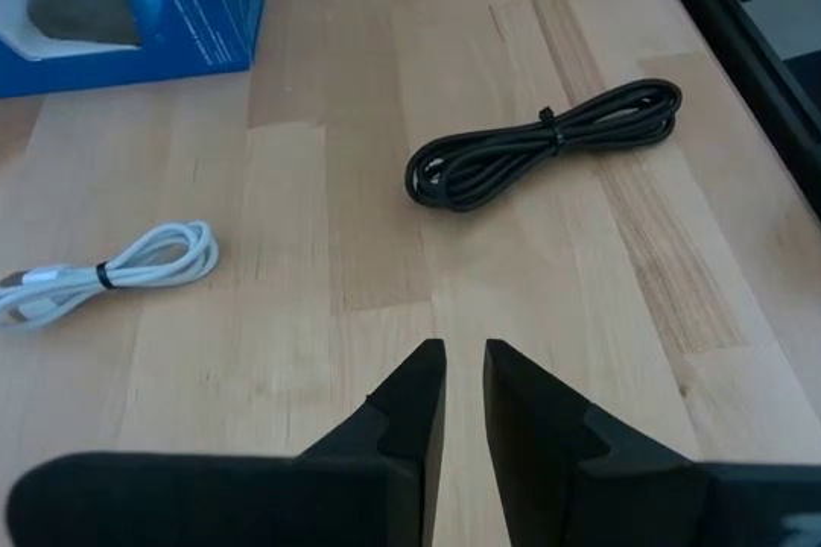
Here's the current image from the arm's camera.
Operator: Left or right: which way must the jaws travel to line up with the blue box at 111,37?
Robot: left
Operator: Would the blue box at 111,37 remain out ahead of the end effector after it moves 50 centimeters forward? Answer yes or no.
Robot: no
